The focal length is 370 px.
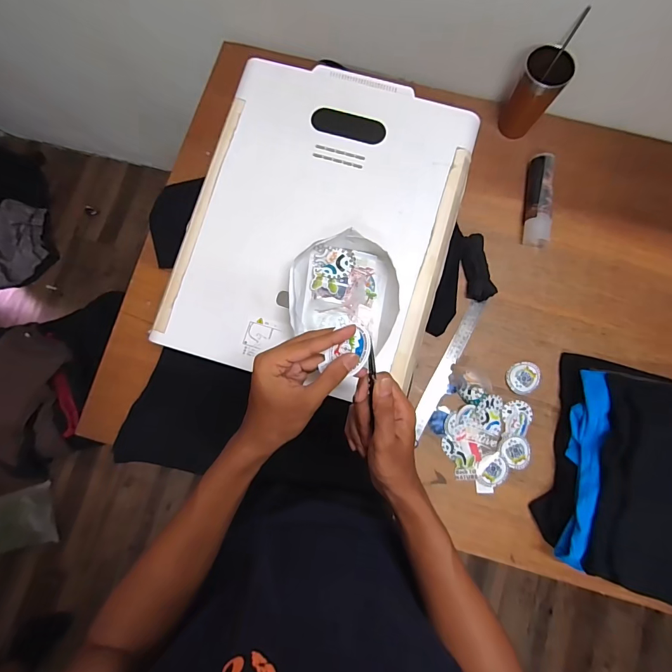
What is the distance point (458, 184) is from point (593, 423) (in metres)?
0.461

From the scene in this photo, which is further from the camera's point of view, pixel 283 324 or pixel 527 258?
pixel 527 258

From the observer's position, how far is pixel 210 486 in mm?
353

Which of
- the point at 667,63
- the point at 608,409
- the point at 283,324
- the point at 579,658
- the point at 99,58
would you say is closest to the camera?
the point at 283,324

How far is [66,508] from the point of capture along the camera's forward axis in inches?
55.50

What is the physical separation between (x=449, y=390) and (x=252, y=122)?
58.7 cm

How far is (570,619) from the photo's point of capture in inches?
53.74

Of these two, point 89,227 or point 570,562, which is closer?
point 570,562

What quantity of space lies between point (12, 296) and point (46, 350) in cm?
94.2

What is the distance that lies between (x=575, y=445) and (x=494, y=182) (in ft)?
1.755

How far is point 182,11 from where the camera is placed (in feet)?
5.338

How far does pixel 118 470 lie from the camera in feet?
4.722

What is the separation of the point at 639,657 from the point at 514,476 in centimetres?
131.4

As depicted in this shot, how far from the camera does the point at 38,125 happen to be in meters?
1.636

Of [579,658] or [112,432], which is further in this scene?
[579,658]

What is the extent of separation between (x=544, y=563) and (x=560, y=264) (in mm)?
558

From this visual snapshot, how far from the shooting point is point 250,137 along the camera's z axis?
0.601 meters

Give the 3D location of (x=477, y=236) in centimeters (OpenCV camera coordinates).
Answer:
(27.6, -19.5, 72.3)

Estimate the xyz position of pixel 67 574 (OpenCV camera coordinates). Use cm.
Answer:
(-99.9, 88.8, 137.4)

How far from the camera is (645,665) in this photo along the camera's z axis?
4.271 feet

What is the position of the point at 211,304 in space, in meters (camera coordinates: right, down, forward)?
(-0.193, -0.049, 0.573)

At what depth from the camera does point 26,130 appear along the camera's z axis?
66.89 inches

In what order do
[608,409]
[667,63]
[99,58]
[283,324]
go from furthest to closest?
[99,58], [667,63], [608,409], [283,324]
